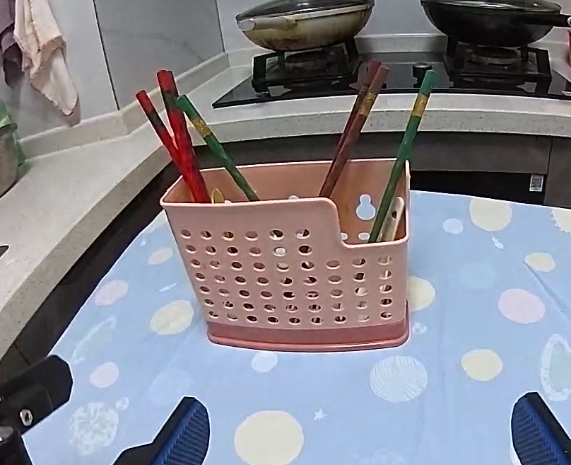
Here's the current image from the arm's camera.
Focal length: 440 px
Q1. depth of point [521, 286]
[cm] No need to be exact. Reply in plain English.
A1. Seen from the camera, point [521, 286] lies at a depth of 38 cm.

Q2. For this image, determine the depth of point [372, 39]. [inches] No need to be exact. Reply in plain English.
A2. From the lens, point [372, 39] is about 46 in away.

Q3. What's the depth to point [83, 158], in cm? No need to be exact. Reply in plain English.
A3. From where the picture was taken, point [83, 158] is about 79 cm away.

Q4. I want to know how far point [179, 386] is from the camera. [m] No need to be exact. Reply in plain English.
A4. In camera coordinates, point [179, 386] has a depth of 0.36 m.

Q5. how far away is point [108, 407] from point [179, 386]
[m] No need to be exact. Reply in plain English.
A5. A straight line from point [179, 386] to point [108, 407] would be 0.07 m long.

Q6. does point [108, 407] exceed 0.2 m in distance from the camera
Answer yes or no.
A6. yes

